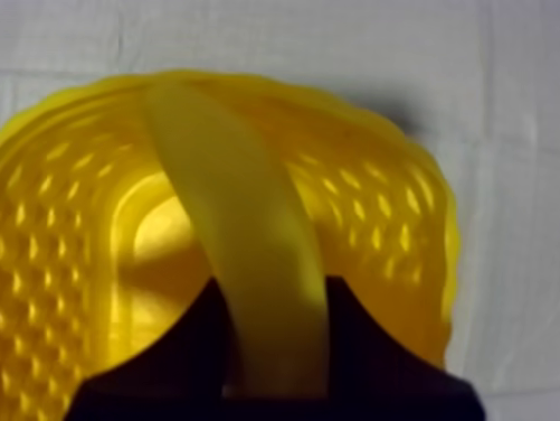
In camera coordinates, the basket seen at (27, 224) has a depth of 16.3 cm.
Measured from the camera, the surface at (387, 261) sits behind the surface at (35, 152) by 4.5 cm.
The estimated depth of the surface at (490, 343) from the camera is 25.6 cm.
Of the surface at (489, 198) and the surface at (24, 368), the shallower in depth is the surface at (24, 368).
